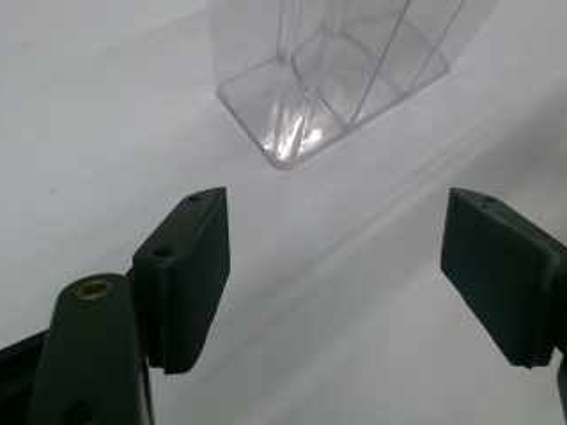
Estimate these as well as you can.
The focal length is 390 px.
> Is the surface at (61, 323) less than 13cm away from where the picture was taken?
Yep.
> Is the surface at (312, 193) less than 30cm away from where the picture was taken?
Yep.
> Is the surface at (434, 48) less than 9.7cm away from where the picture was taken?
Nope.
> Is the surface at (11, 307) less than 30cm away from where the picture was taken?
Yep.
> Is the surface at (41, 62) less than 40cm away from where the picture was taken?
Yep.
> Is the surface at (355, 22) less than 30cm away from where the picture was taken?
Yep.
